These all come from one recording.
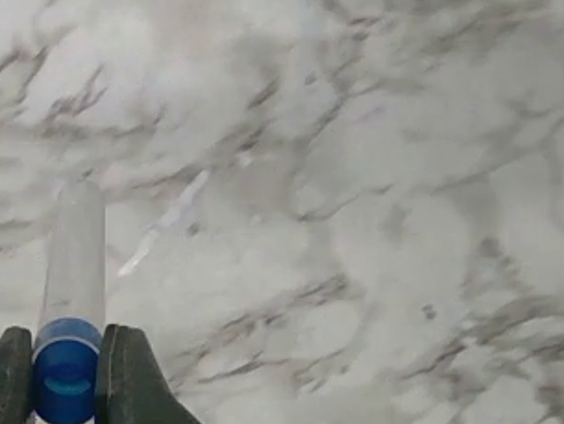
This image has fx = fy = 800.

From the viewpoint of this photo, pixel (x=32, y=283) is 31.8 cm away.
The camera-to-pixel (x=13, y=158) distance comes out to 30.6 cm.
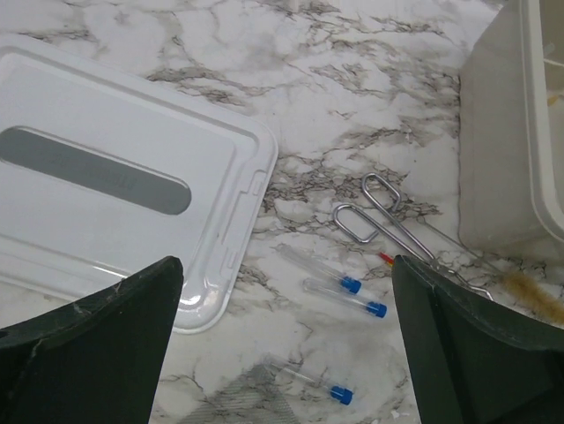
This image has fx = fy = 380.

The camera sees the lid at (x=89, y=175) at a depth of 34.6 cm.
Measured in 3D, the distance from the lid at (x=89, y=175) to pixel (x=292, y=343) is 23.3 cm.
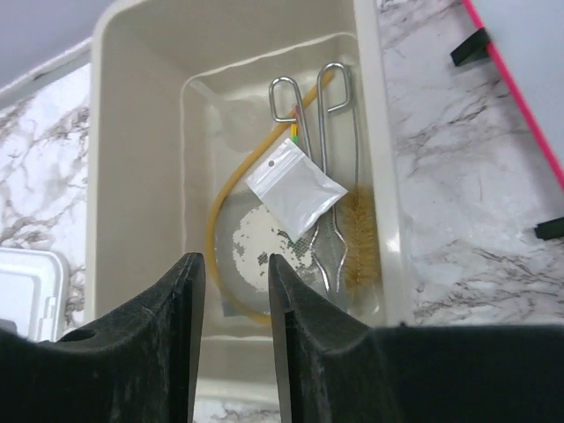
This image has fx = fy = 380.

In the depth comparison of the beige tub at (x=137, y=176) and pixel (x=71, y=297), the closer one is the beige tub at (x=137, y=176).
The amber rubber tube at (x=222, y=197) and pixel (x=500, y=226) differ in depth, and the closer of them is pixel (x=500, y=226).
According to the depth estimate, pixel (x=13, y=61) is 52.1 cm from the camera.
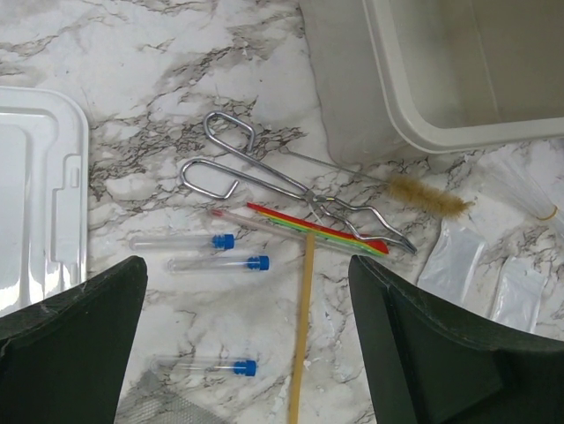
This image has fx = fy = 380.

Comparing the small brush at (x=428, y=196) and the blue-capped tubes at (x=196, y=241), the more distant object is the small brush.
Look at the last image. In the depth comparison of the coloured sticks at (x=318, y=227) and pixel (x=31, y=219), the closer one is pixel (x=31, y=219).
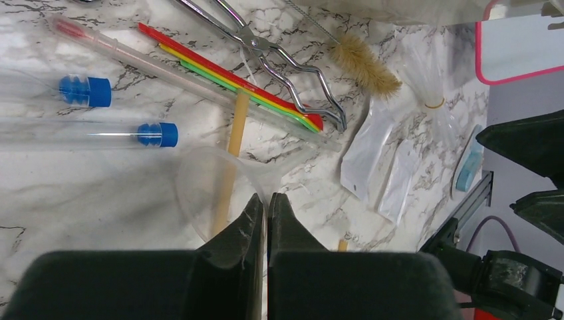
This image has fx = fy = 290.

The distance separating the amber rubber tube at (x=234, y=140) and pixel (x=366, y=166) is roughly 15.8 cm.
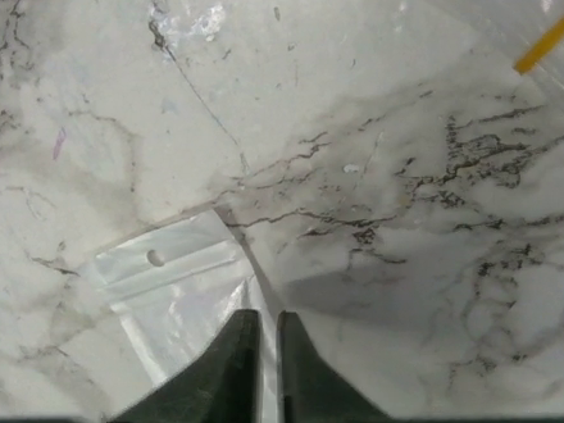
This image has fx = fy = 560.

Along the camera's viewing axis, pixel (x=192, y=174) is 15.4 cm out.
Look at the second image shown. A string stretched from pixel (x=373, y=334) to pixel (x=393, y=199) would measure 14.3 cm.
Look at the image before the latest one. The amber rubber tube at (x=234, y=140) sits 17.6 cm from the camera.
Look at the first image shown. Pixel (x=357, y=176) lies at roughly 38.8 cm from the camera.
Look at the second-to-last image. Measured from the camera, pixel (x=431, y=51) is 35.9 cm away.
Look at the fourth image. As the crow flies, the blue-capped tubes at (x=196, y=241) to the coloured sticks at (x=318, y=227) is 11.1 cm.
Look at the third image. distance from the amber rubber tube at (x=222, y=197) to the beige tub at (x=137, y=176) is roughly 9.7 cm
